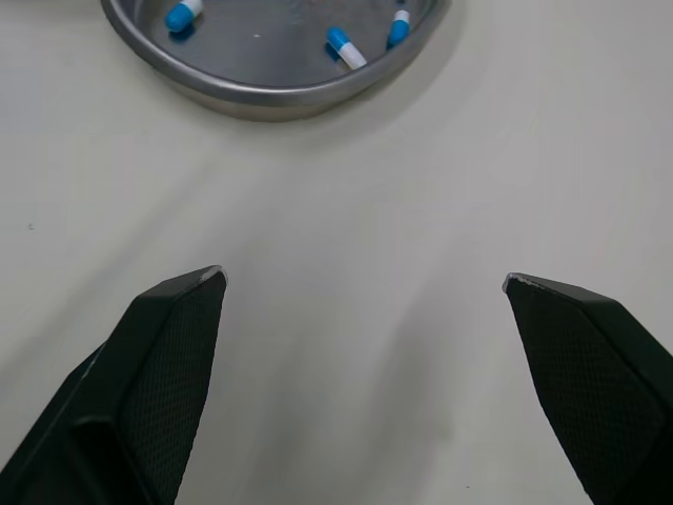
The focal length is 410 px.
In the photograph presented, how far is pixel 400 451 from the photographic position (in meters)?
0.140

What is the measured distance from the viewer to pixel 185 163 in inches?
6.21

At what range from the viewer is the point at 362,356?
0.486 ft

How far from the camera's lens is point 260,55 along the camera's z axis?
179mm

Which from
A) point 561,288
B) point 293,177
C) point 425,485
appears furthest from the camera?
point 293,177

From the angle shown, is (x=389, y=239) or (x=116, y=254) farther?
(x=389, y=239)

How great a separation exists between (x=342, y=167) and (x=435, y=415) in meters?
0.102

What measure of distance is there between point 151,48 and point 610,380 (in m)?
0.161

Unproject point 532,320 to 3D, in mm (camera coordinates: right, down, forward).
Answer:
(43, 14, 91)

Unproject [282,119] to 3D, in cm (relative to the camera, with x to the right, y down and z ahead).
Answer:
(-2.2, -5.5, 16.7)

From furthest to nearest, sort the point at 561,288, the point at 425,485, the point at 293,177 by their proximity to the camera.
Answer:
the point at 293,177
the point at 425,485
the point at 561,288

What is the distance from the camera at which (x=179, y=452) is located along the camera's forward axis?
2.77 inches

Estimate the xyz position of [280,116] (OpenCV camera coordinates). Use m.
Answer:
(-0.023, -0.056, 0.165)

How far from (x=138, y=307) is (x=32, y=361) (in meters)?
0.088

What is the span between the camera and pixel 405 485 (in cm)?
13.7

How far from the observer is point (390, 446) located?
14.0 cm

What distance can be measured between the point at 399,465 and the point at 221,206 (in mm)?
112

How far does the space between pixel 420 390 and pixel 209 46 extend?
0.163 m

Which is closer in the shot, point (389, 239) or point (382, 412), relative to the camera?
point (382, 412)

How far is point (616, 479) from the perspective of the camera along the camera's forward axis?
0.208 feet

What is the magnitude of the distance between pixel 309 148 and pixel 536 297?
0.111m

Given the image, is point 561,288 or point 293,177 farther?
point 293,177

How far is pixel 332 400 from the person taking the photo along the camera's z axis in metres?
0.141
